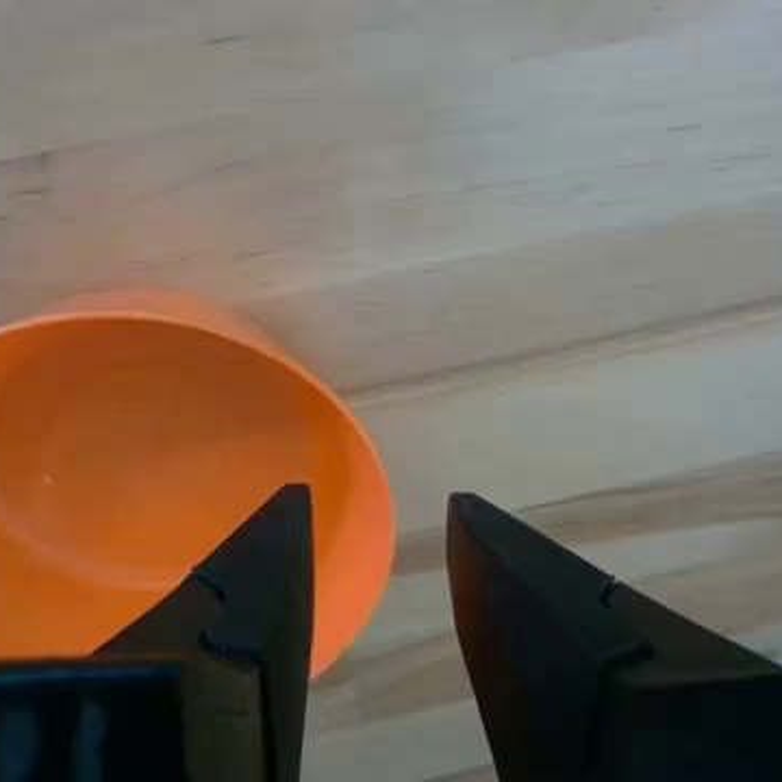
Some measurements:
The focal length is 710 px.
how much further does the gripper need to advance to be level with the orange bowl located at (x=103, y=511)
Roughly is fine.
80 mm
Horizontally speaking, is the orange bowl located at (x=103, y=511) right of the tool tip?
No
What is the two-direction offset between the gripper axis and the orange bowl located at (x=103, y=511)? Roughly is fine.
Left: 74 mm, down: 44 mm
